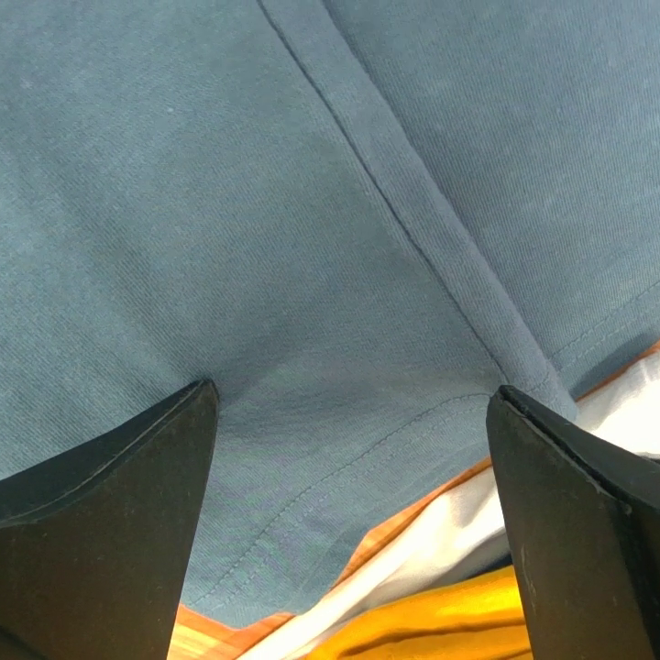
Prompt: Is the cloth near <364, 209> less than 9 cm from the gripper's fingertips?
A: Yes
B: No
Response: A

